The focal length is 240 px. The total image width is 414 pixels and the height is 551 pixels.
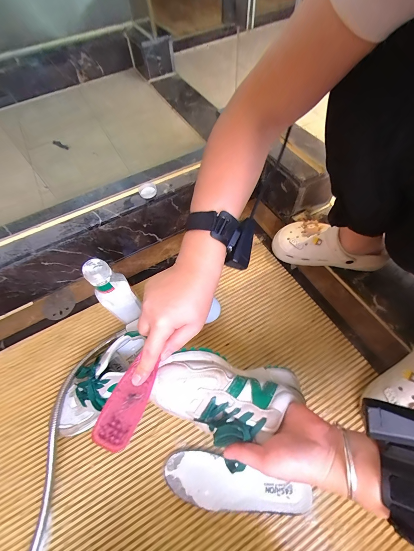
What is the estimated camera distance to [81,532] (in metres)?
0.376

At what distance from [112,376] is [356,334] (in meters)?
0.501

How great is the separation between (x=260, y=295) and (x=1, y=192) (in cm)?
85.6

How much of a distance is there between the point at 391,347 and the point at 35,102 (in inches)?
59.97

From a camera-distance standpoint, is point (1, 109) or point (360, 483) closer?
point (360, 483)

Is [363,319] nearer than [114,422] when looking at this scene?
No

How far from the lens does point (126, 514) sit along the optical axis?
38.5 centimetres

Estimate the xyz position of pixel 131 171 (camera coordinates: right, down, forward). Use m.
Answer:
(-0.302, -0.415, 0.959)

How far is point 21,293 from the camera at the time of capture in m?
0.552

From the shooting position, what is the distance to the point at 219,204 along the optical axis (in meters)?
0.288

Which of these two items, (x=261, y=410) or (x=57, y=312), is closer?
(x=261, y=410)

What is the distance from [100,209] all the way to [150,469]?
20.27 inches

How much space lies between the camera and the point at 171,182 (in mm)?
572

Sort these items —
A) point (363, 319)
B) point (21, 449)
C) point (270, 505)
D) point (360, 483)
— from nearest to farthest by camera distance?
1. point (360, 483)
2. point (270, 505)
3. point (21, 449)
4. point (363, 319)

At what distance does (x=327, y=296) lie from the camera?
57.0cm

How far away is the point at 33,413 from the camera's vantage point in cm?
46.1

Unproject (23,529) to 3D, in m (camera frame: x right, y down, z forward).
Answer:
(-0.290, 0.403, 0.379)

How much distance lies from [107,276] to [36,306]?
1.072ft

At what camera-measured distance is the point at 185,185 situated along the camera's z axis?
1.881 feet

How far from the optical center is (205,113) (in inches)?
39.84

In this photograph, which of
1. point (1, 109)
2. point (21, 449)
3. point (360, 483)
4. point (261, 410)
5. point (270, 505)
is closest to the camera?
point (360, 483)

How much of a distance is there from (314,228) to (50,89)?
3.766 ft

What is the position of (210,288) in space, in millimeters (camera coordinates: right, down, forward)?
(4, 16, 287)
